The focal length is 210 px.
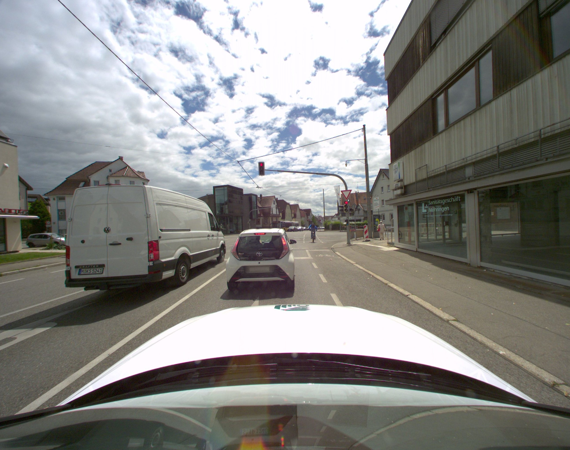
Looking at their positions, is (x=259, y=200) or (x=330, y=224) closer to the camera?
(x=330, y=224)

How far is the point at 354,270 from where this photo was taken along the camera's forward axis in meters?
7.16

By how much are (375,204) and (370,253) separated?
42044 mm

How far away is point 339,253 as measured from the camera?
1116 centimetres

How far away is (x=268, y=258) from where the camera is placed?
4841 millimetres

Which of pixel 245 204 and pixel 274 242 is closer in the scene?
pixel 274 242

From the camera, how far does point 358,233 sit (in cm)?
2173

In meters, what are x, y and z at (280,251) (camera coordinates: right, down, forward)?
(-0.21, 0.64, 5.01)

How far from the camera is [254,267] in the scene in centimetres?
481

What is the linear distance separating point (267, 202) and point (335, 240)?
4499 cm

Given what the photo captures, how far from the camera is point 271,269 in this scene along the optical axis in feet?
15.9

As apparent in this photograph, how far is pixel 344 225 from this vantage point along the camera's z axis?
45402mm

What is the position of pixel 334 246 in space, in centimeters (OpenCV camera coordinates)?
(311, 152, 1465)

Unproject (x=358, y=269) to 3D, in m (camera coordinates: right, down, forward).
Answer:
(2.40, 1.56, 7.30)

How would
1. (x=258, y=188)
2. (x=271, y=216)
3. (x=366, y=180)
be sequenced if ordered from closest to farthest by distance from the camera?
(x=366, y=180), (x=258, y=188), (x=271, y=216)

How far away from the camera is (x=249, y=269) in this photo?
15.8 feet

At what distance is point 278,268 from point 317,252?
24.0ft

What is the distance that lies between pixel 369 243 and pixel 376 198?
37081 mm

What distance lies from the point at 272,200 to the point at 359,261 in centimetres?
5688

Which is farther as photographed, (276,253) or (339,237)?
(339,237)

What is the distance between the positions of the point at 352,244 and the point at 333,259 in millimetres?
6150

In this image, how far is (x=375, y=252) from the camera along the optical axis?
1032 centimetres

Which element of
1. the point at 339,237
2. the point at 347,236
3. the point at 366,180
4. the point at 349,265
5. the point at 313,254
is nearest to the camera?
the point at 349,265
